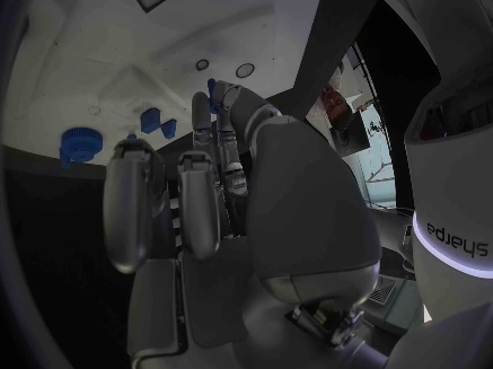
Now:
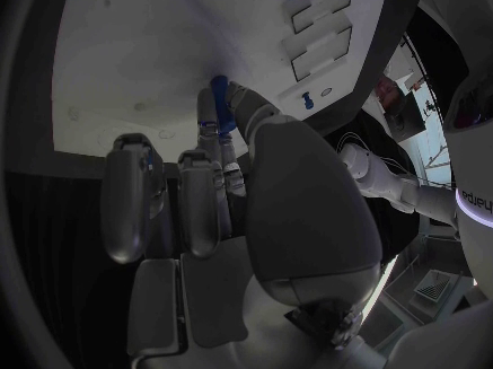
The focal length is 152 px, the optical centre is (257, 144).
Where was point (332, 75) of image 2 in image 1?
[249, 36]
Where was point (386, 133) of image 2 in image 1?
[331, 147]
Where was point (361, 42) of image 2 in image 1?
out of view
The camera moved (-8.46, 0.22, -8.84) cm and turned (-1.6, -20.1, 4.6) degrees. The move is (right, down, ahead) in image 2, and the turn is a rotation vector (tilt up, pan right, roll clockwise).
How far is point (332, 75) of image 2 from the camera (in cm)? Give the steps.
Match in image 1: (249, 36)
Lens distortion: too large to triangulate
Estimated depth: about 20.7 cm
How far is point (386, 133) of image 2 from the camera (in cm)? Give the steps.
Match in image 1: (331, 147)
Lens distortion: too large to triangulate
Estimated depth: about 121.5 cm
